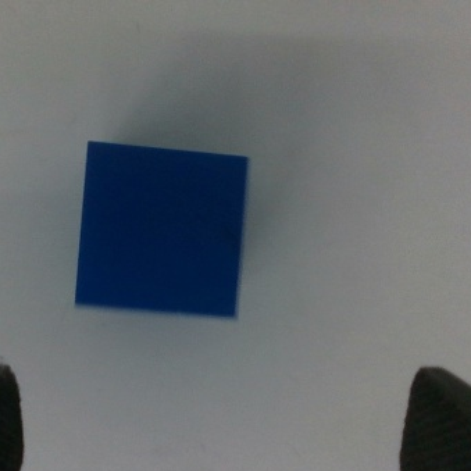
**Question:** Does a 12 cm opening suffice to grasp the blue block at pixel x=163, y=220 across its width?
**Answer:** yes

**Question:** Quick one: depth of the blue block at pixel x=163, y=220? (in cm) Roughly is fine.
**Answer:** about 19 cm

